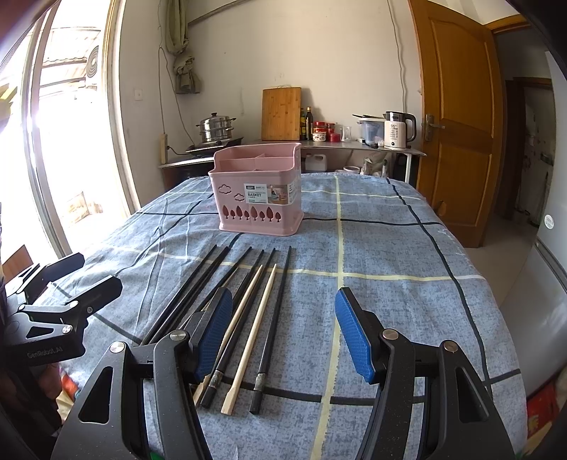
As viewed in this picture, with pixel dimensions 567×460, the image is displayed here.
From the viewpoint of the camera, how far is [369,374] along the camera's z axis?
2.42 inches

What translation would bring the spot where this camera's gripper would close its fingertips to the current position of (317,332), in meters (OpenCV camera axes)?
(0.033, 0.055, 0.065)

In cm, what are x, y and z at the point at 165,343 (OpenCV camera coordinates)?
(-4.4, 4.0, 6.7)

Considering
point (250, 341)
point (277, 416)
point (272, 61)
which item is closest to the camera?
point (277, 416)

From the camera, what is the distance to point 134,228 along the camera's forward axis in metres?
0.429

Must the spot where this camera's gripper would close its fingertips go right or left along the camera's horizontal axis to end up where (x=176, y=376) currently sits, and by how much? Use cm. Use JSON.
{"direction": "left", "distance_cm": 3.4}

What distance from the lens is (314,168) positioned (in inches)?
61.46

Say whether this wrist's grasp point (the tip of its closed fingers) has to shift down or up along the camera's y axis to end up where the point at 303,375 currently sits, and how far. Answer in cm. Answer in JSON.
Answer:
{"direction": "down", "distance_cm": 7.8}

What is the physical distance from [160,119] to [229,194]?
4.920ft

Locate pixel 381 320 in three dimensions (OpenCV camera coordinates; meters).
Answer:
(0.101, 0.084, 0.195)

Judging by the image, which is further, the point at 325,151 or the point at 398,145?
the point at 325,151

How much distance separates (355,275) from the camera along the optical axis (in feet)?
0.845

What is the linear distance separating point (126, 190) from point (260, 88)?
4.176ft

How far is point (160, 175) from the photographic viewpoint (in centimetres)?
142.5

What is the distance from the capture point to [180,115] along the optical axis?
1489 millimetres

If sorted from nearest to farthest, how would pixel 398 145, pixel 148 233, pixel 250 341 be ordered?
1. pixel 250 341
2. pixel 148 233
3. pixel 398 145

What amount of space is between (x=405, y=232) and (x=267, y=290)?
25.8cm

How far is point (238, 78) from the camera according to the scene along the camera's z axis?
1.408m

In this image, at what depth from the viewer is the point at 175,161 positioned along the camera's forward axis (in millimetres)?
1407

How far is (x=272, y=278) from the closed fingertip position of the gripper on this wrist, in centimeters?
13.7

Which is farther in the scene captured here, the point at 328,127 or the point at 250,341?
the point at 328,127

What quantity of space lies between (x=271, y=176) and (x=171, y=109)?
165.5cm

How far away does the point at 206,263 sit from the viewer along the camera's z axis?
304mm

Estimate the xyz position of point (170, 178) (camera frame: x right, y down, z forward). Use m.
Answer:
(-0.878, -0.468, 1.518)

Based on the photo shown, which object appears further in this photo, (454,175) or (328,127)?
(328,127)

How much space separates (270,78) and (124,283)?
1.737 meters

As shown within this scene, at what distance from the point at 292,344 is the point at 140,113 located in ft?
5.462
